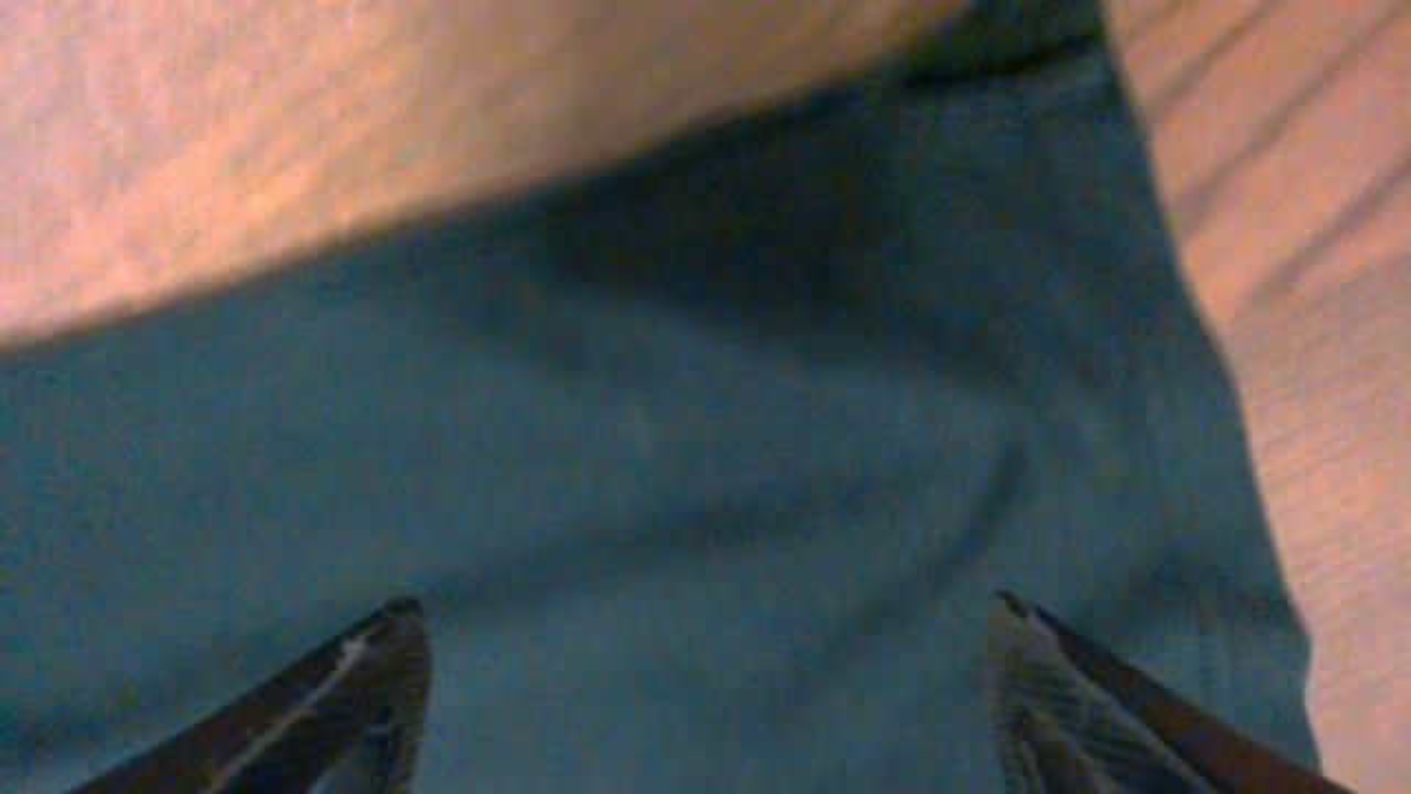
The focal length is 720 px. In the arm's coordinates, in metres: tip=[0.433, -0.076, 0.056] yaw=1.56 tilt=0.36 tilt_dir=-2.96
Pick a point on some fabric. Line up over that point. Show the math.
Fabric: pixel (781, 389)
Where the gripper would land: (721, 528)
Gap right in the image ≈ 0.013 m
Gap up in the image ≈ 0.031 m
Image right, in the arm's axes = (cos(yaw), sin(yaw)) = (cos(1.56), sin(1.56)) = (0.011, 1.000)
Image up, in the arm's axes = (-sin(yaw), cos(yaw)) = (-1.000, 0.011)
Move = gap right * image right + gap up * image up = 0.013 * (0.011, 1.000) + 0.031 * (-1.000, 0.011) = (-0.031, 0.013) m
Target = tip + move = (0.433, -0.076) + (-0.031, 0.013) = (0.402, -0.063) m
Distance to move = sqrt((-0.031)^2 + 0.013^2) = 0.034 m
Lined up already (within 0.02 m)? 0.034 >= 0.02, so no
